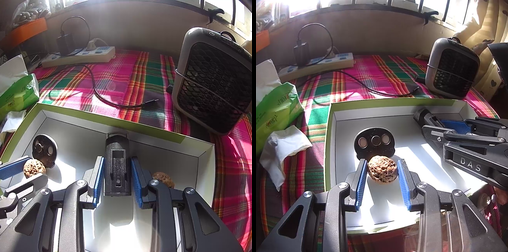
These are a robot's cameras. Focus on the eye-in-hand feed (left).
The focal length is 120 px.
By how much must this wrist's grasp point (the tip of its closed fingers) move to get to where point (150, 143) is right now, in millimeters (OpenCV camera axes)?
(37, -21, 7)

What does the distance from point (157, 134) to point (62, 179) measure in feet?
0.383

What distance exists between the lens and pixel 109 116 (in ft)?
0.398

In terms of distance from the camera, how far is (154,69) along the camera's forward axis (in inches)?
10.15

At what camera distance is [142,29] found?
1.033 feet

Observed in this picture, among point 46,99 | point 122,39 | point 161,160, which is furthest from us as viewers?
point 122,39

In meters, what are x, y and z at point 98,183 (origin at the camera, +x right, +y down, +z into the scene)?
(-0.020, 0.043, 0.080)

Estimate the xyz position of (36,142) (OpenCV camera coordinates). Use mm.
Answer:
(-111, 21, 118)

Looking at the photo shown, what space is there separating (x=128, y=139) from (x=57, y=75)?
0.272 meters

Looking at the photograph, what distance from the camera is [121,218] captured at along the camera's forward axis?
3.65 inches

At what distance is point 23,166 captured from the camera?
0.099 meters

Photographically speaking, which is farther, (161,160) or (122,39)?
(122,39)

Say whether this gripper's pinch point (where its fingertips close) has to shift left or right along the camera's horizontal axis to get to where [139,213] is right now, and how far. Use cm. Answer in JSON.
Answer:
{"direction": "right", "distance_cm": 2.6}

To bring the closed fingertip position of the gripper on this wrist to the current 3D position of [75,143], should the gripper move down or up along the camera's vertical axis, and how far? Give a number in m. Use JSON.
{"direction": "up", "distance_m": 0.019}

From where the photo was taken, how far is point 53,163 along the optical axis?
0.113m

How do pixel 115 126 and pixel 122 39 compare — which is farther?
pixel 122 39

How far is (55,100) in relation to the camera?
0.193m

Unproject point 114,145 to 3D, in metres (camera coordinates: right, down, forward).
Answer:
(-0.012, 0.019, 0.118)

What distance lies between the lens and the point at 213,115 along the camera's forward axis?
127 millimetres

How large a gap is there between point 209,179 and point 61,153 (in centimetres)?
17.1

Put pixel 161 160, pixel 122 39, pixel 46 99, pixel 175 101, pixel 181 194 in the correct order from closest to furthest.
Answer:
pixel 181 194, pixel 161 160, pixel 175 101, pixel 46 99, pixel 122 39

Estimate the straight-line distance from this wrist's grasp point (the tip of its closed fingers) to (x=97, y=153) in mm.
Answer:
26

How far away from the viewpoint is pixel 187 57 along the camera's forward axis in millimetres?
108

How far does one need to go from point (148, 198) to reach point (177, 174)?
6.7 cm

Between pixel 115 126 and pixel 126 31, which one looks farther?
pixel 126 31

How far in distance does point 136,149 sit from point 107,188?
58mm

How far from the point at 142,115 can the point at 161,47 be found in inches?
13.46
